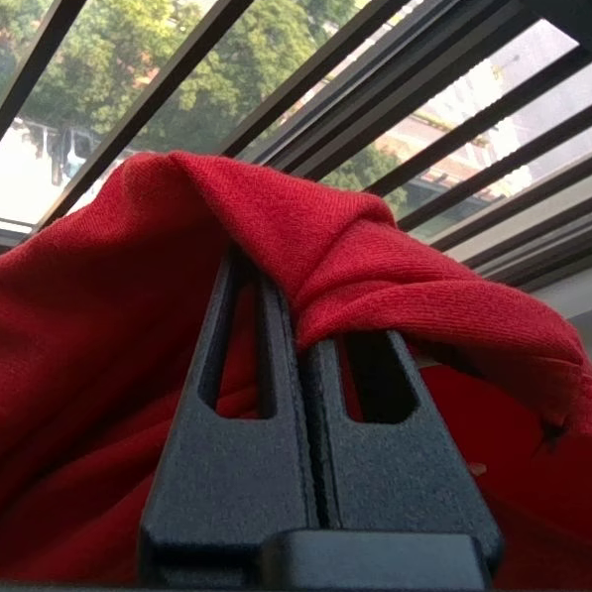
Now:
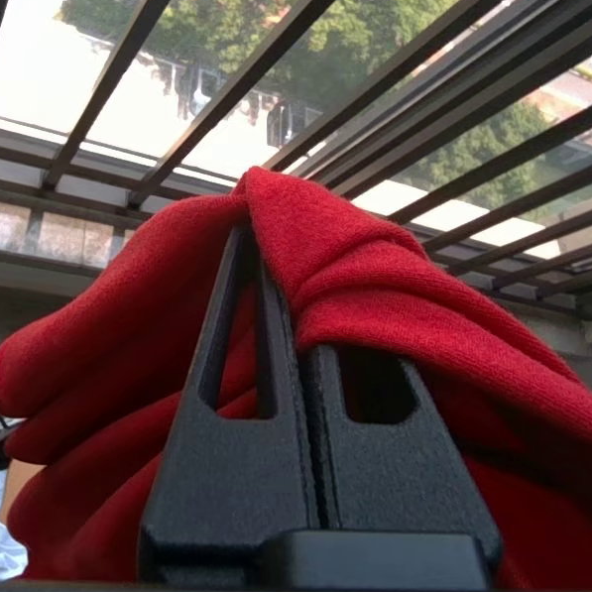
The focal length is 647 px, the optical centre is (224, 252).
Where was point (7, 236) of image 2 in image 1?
out of view
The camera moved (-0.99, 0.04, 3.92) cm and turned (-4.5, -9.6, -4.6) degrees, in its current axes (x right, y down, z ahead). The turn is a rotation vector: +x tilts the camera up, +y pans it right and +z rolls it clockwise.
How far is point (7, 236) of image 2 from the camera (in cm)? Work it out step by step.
Same point in image 1: out of view, so can't triangulate
Depth ~ 100.9 cm
